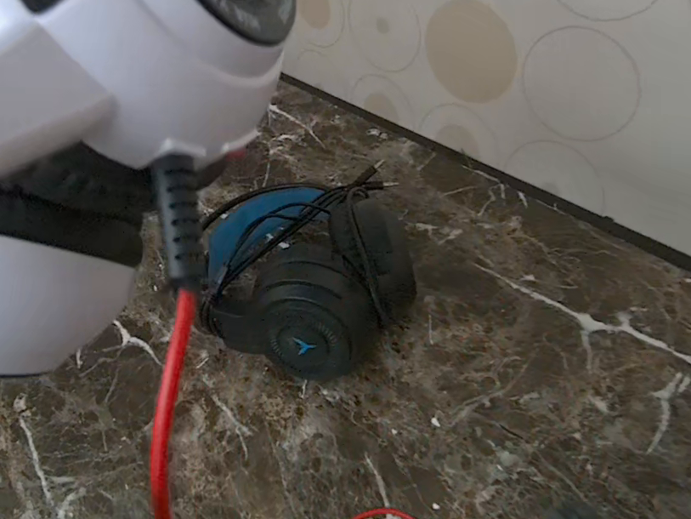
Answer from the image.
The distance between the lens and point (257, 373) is forty-eight centimetres.
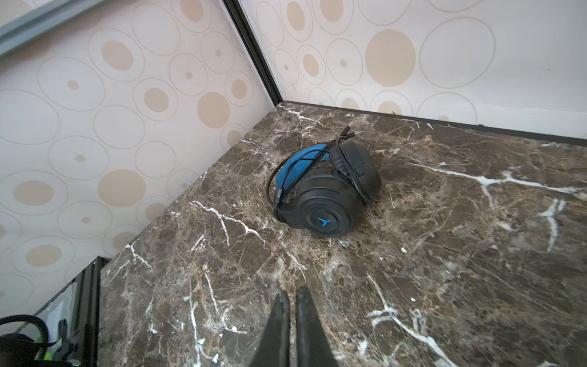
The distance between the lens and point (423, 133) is thirty-nine centimetres.
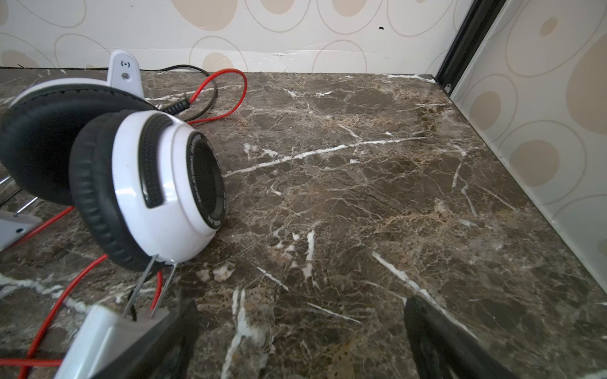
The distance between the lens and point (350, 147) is twenty-six centimetres.
